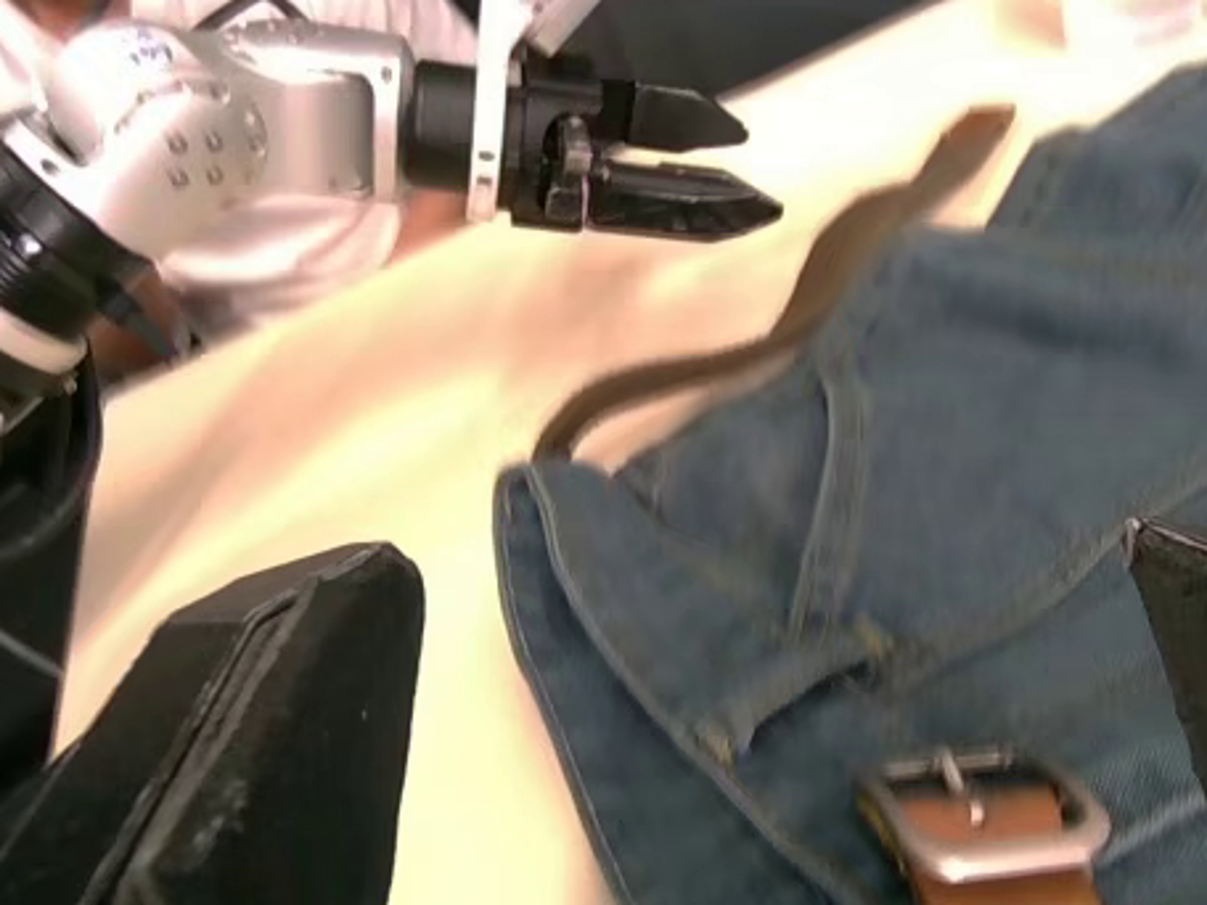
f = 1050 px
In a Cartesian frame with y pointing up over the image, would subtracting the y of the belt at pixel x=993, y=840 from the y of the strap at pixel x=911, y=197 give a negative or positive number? Positive
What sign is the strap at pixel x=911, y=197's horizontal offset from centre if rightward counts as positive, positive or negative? Positive
